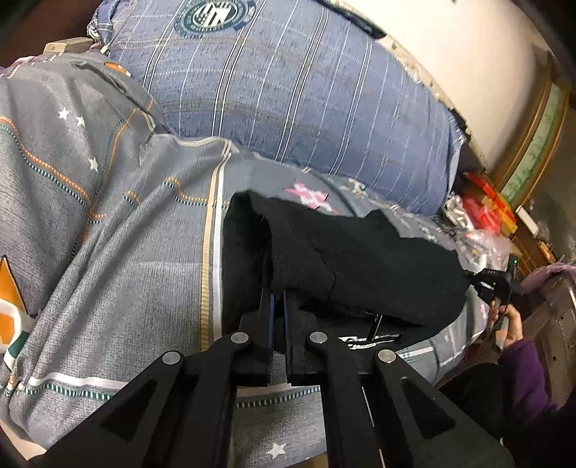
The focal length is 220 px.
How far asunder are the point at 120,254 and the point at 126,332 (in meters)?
0.06

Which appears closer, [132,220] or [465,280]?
[132,220]

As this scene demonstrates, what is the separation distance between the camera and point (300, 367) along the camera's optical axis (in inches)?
2.47

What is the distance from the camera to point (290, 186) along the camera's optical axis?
365 mm

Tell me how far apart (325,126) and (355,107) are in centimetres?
10.7

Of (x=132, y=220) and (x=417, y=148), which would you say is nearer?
(x=132, y=220)

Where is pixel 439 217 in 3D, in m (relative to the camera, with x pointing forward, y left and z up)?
(0.777, -0.703, 0.081)

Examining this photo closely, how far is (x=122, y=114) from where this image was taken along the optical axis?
0.22m

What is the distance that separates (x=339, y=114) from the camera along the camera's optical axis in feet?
1.52

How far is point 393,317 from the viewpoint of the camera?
16.4 centimetres

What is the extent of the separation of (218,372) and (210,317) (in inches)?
4.31

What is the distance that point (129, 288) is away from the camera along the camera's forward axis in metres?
0.14

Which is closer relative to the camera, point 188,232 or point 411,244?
point 188,232

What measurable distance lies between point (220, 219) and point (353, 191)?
0.37 m

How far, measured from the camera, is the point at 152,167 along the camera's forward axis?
0.803 feet

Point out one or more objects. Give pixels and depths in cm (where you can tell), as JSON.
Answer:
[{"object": "black pants", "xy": [346, 262]}, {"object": "blue plaid pillow", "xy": [306, 100], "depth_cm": 42.5}, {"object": "grey patterned bedspread", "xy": [144, 252], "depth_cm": 17.2}]

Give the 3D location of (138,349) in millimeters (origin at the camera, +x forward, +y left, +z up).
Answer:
(116, 95, -77)

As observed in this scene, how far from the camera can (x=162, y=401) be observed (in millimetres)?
43
